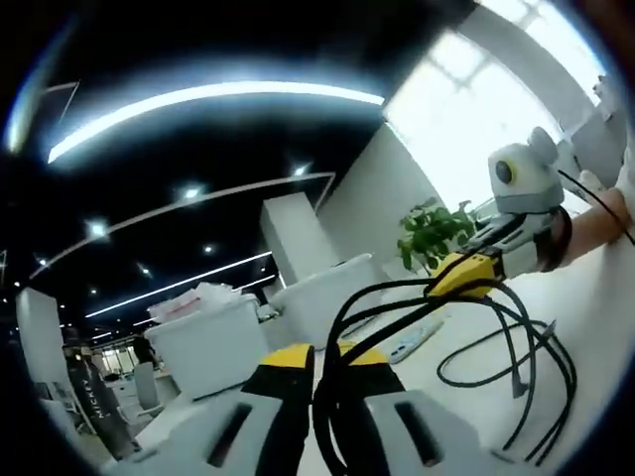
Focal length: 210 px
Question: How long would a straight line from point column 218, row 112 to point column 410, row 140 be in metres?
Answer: about 2.42 metres

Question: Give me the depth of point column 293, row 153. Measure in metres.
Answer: about 2.86 metres

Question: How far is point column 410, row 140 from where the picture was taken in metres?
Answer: about 2.45 metres

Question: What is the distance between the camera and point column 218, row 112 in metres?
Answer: about 1.72 metres

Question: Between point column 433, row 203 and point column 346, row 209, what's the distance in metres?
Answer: about 3.32 metres

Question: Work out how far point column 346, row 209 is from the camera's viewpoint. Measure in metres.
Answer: about 4.09 metres

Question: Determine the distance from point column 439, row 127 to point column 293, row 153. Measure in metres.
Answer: about 2.05 metres

